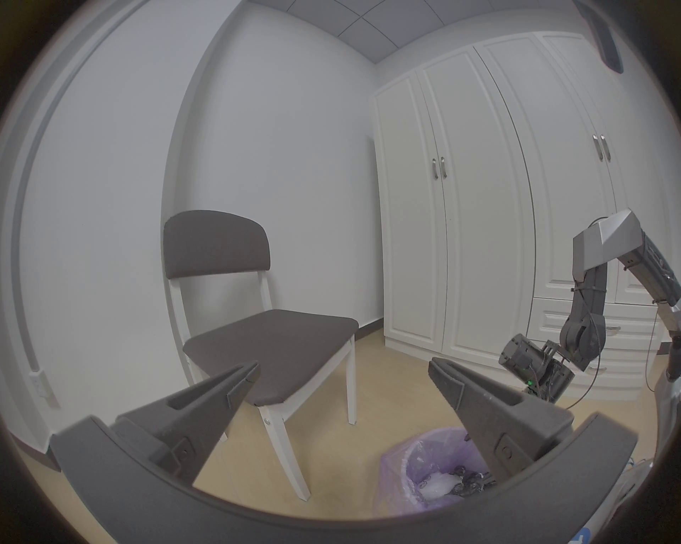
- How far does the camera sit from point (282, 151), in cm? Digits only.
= 85.4
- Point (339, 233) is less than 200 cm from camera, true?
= yes
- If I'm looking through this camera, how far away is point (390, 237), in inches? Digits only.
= 41.3
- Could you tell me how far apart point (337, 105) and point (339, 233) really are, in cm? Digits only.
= 100.4
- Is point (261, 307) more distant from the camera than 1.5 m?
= no
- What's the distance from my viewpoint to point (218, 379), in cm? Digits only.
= 6.4
